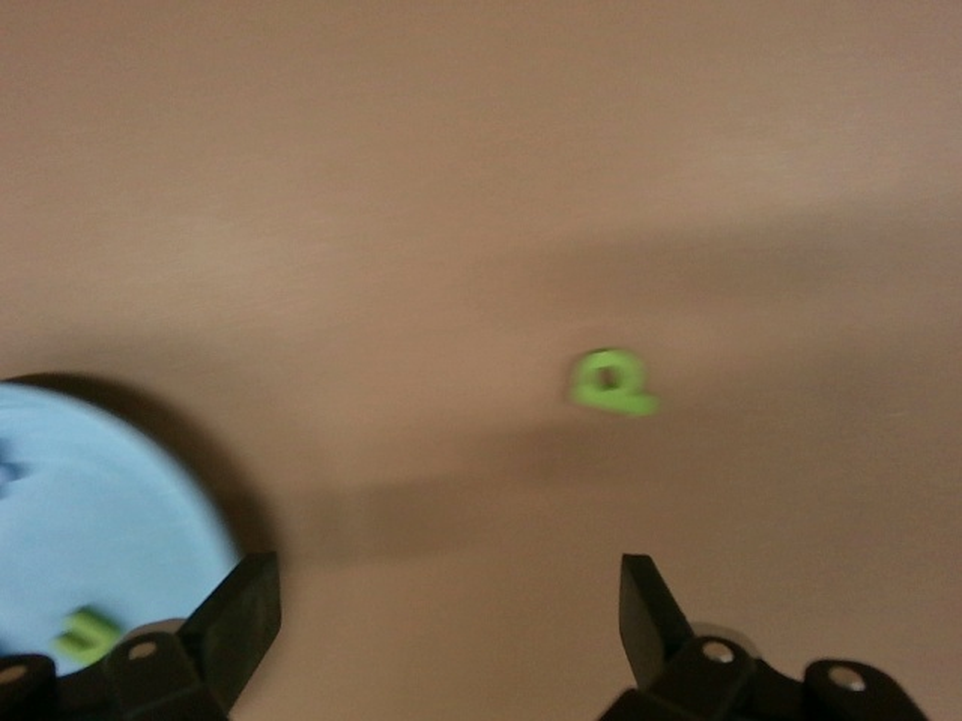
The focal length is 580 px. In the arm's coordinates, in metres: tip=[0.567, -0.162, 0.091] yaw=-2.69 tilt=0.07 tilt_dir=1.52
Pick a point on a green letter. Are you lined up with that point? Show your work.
Green letter: pixel (612, 383)
Where the gripper would land: (470, 474)
Error right in the picture ≈ 0.062 m
Error up in the picture ≈ 0.040 m
Picture right, in the arm's axes = (cos(yaw), sin(yaw)) = (cos(-2.69), sin(-2.69)) = (-0.900, -0.436)
Picture up, in the arm's axes = (-sin(yaw), cos(yaw)) = (0.436, -0.900)
Move = error right * picture right + error up * picture up = 0.062 * (-0.900, -0.436) + 0.040 * (0.436, -0.900) = (-0.038, -0.063) m
Target = tip + move = (0.567, -0.162) + (-0.038, -0.063) = (0.529, -0.225) m
Length of the move = sqrt((-0.038)^2 + (-0.063)^2) = 0.074 m
Lined up (within 0.02 m)? 0.074 >= 0.02, so no
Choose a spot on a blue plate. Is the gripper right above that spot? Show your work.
Blue plate: pixel (90, 512)
Where the gripper would land: (470, 474)
Error right in the picture ≈ -0.172 m
Error up in the picture ≈ -0.016 m
Picture right, in the arm's axes = (cos(yaw), sin(yaw)) = (cos(-2.69), sin(-2.69)) = (-0.900, -0.436)
Picture up, in the arm's axes = (-sin(yaw), cos(yaw)) = (0.436, -0.900)
Move = error right * picture right + error up * picture up = -0.172 * (-0.900, -0.436) + (-0.016) * (0.436, -0.900) = (0.148, 0.089) m
Target = tip + move = (0.567, -0.162) + (0.148, 0.089) = (0.715, -0.073) m
Length of the move = sqrt(0.148^2 + 0.089^2) = 0.173 m
Lined up (within 0.02 m)? 0.173 >= 0.02, so no
